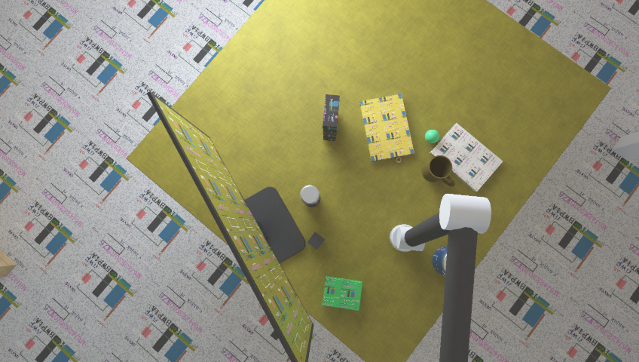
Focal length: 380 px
the can located at (x=310, y=196) observed depth: 41 inches
the book located at (x=467, y=157) vs the spot at (x=318, y=332) nearer: the book located at (x=467, y=157)
estimated 3D distance, the book located at (x=467, y=157) to the can located at (x=310, y=196): 20 inches
distance from camera to the block located at (x=316, y=240): 44 inches
the mug located at (x=438, y=170) camera depth: 46 inches
